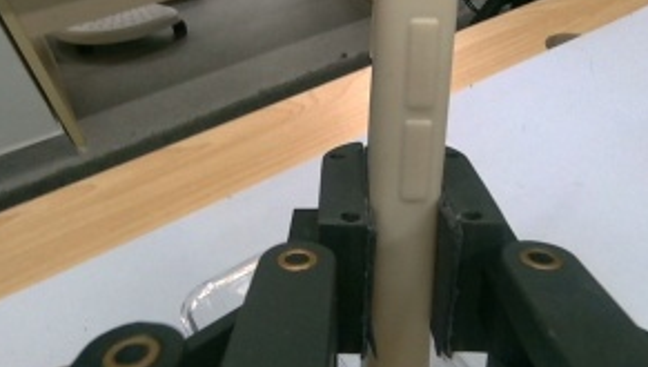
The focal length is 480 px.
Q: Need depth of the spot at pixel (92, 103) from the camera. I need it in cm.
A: About 149.5 centimetres from the camera.
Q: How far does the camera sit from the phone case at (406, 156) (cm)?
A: Around 8.1 centimetres.
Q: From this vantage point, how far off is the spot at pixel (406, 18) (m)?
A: Looks like 0.074 metres.
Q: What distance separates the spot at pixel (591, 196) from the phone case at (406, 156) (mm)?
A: About 244 millimetres apart.
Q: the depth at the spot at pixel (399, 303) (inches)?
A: I'd estimate 3.5 inches.
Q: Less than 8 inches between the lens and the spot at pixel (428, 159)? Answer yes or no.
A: Yes.
